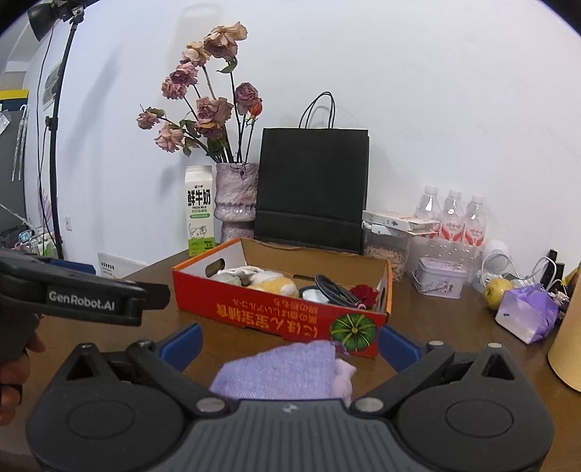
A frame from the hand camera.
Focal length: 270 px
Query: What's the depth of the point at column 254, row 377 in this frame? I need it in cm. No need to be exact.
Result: 22 cm.
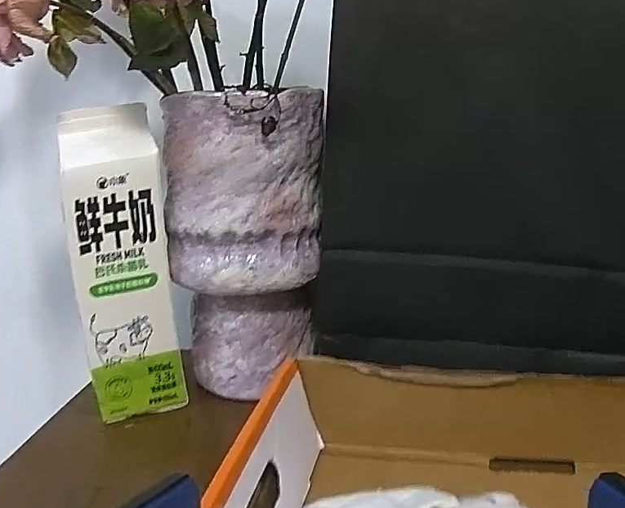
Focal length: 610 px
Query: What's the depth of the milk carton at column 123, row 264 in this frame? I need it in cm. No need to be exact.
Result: 44 cm.
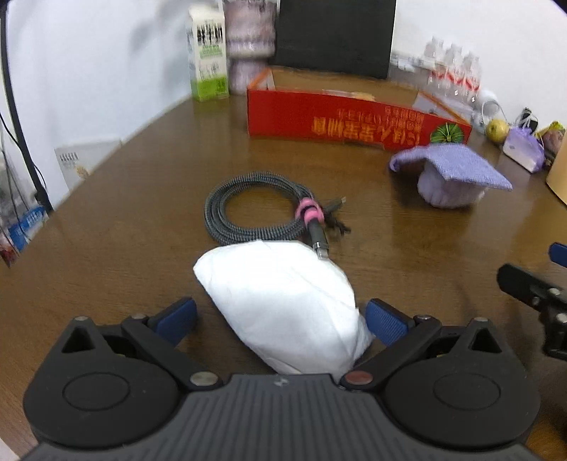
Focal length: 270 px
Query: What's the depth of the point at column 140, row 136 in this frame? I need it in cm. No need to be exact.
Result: 38 cm.
